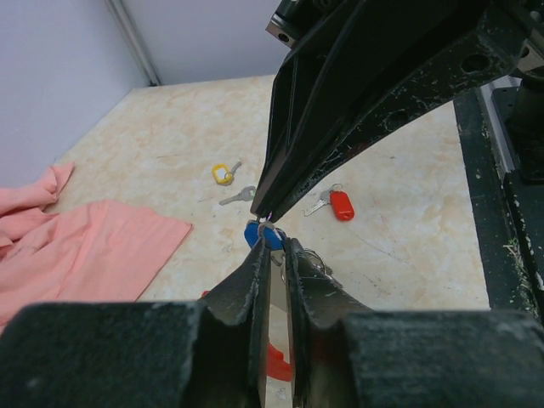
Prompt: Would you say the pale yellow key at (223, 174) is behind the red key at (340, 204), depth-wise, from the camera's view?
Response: Yes

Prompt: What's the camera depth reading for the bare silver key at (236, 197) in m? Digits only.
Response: 0.451

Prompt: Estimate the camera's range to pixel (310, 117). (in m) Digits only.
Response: 0.134

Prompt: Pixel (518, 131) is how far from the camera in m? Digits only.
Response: 0.407

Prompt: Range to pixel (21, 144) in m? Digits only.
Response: 0.582

